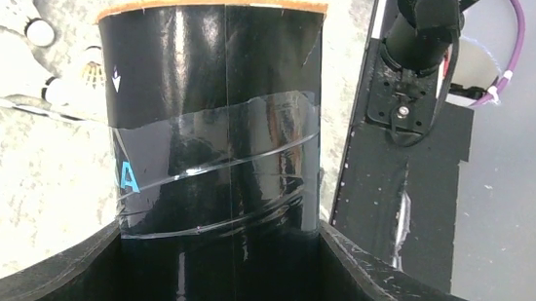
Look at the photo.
[request] distance from camera to the white feather shuttlecock at <6, 68>, in centimeters? Just the number.
[reply] 37.6
[request] to reach the white feather shuttlecock at <6, 68> do the jaws go right?
[reply] No
